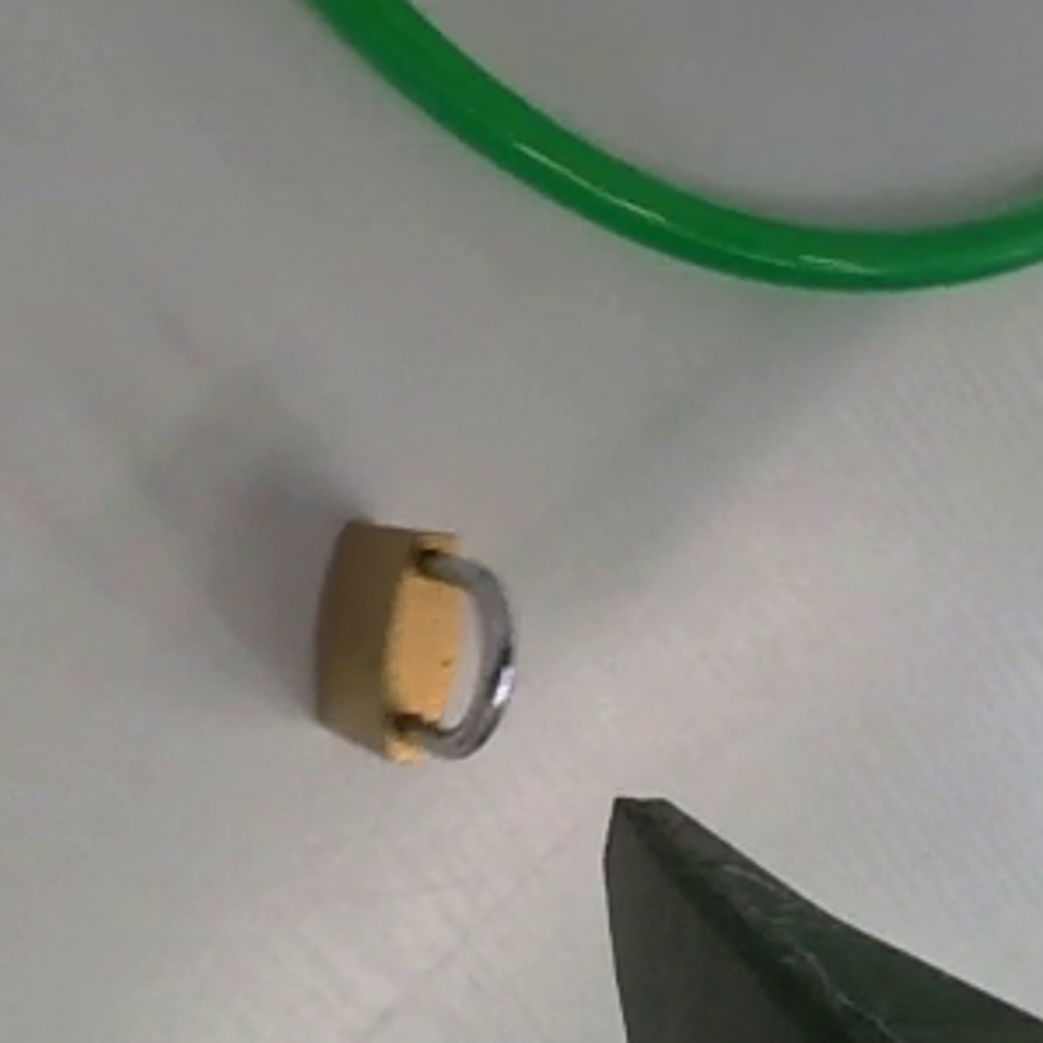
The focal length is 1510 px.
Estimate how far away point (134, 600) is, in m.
0.251
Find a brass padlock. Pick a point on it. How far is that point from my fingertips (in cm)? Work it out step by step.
Where the fingertips would meet: at (292, 831), depth ≈ 14.9 cm
Brass padlock: at (407, 586), depth ≈ 23.6 cm
Forward = object depth - fingertip depth = 23.6 - 14.9 = 8.7 cm
Right of the fingertips ≈ 1.7 cm
Down from the fingertips ≈ -2.8 cm
Distance = √(forward² + right² + down²) = √(8.7² + 1.7² + (-2.8)²) = 9.3 cm
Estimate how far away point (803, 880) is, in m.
0.310
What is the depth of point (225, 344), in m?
0.251
